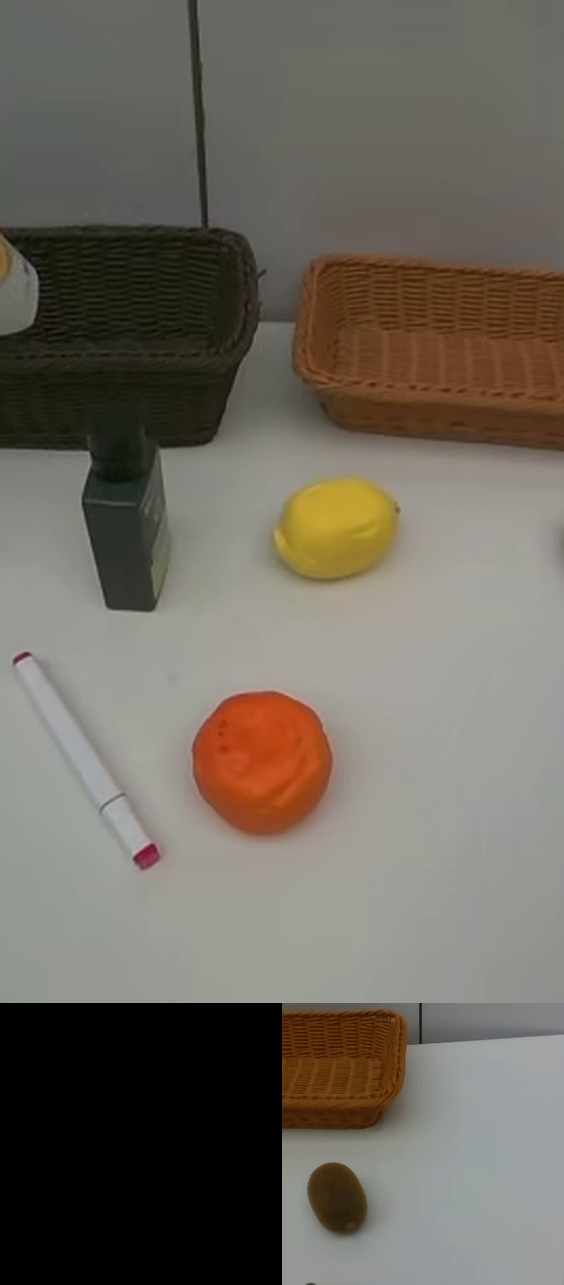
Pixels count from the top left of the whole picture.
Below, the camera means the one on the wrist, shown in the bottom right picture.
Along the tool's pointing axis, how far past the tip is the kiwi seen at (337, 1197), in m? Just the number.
0.278
